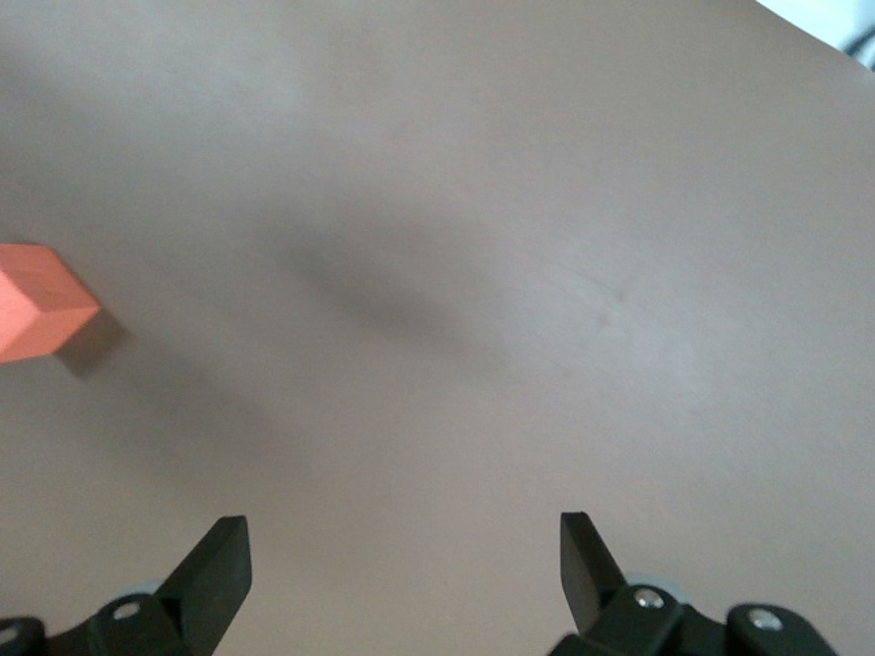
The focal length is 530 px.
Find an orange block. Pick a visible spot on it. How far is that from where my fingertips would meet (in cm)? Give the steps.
Where the fingertips would meet: at (406, 522), depth ≈ 16.4 cm
Orange block: at (47, 306), depth ≈ 35.3 cm
Forward = object depth − fingertip depth = 35.3 − 16.4 = 18.9 cm
Right of the fingertips ≈ -25.4 cm
Down from the fingertips ≈ -7.5 cm
Distance = √(forward² + right² + down²) = √(18.9² + (-25.4)² + (-7.5)²) = 32.5 cm
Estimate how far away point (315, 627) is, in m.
0.430
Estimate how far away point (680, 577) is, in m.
0.405
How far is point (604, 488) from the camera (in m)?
0.399
